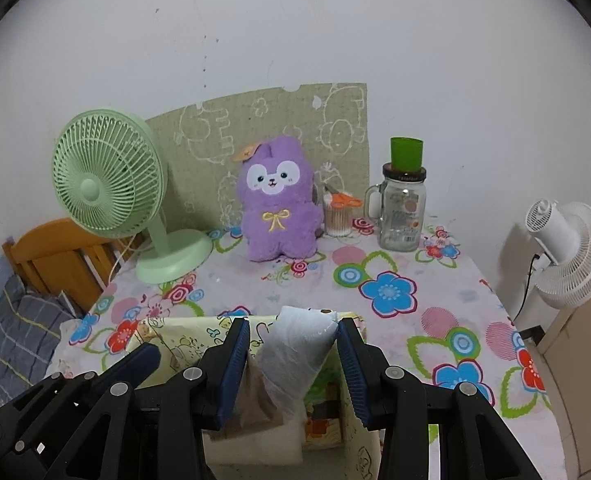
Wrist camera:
What's the distance to pixel (111,185) from the camera position? A rough figure will do.
0.27 meters
What's the distance to pixel (109,169) from the camera position? A rough figure will do.
0.26 meters
What's the distance to pixel (338,79) from the camera position? A rough figure will do.
0.40 meters
What's the distance to pixel (379,236) from the camera position? A rough figure will do.
0.42 meters
What's the distance to pixel (109,111) from the camera position? A rough figure will do.
0.23 meters
